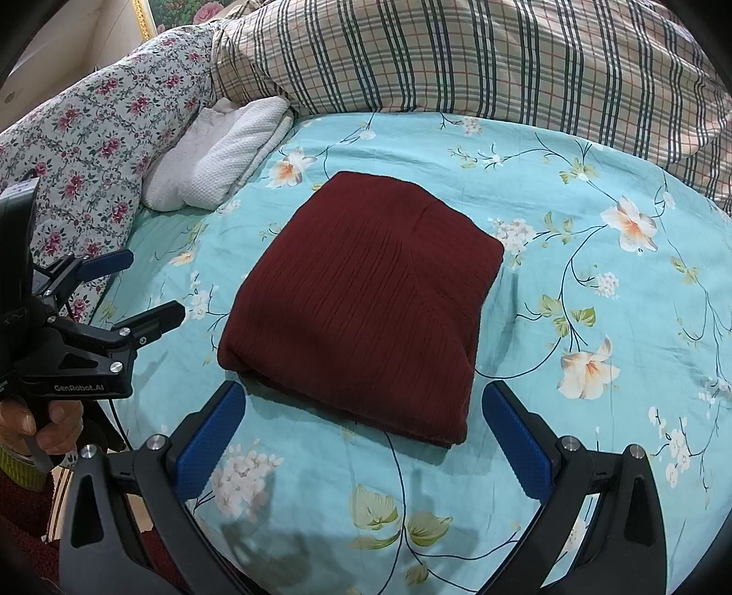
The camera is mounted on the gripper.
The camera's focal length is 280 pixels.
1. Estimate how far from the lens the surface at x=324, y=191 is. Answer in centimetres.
32.3 cm
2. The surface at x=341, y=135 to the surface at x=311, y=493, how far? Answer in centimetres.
57.4 cm
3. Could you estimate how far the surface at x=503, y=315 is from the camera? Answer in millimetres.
262 mm
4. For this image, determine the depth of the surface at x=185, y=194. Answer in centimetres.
46.4 cm
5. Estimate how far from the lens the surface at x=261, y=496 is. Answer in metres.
0.190 m
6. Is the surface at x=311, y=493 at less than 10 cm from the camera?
no
